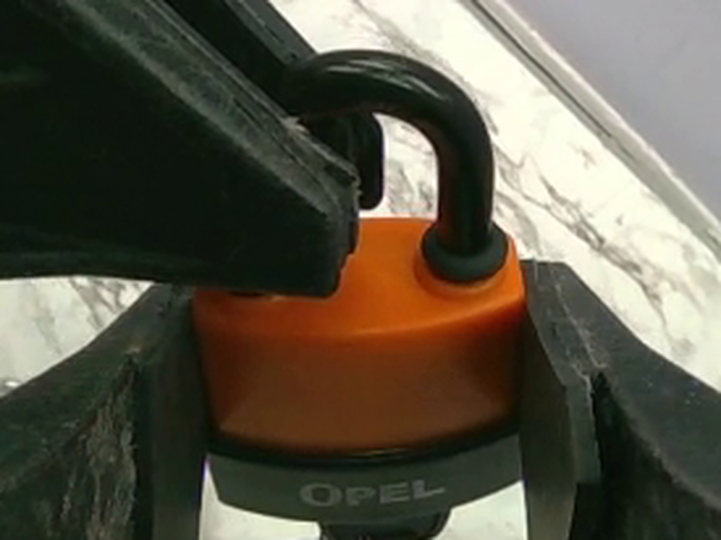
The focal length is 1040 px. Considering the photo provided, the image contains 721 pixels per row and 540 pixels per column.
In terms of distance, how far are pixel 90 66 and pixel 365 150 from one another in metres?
0.04

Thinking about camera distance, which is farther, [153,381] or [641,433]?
[153,381]

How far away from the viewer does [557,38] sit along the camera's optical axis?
71.5cm

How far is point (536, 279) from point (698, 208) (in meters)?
0.60

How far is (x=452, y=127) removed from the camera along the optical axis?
0.383 ft

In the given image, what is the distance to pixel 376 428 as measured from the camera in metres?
0.13

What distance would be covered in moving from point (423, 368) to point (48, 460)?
0.06 metres

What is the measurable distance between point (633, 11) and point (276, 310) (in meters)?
0.60

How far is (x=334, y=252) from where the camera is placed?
116 millimetres

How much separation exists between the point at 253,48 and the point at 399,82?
18 millimetres

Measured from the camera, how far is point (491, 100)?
2.161 ft

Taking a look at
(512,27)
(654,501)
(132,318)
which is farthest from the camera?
(512,27)

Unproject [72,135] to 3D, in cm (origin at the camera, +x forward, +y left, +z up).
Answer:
(10.0, 2.8, 1.3)

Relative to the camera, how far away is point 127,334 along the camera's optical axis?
115 millimetres

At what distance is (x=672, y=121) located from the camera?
0.69 m

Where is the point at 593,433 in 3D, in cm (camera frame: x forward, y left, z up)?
(9.4, -2.1, -1.5)

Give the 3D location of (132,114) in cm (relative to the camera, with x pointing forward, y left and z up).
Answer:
(9.9, 2.2, 1.5)

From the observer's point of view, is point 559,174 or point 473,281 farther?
point 559,174

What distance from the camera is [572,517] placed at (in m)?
0.10

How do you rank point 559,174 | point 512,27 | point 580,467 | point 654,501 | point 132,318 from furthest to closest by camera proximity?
1. point 512,27
2. point 559,174
3. point 132,318
4. point 580,467
5. point 654,501

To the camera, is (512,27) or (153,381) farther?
(512,27)

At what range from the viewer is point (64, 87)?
97mm

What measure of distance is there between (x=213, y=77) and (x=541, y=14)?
2.124 feet
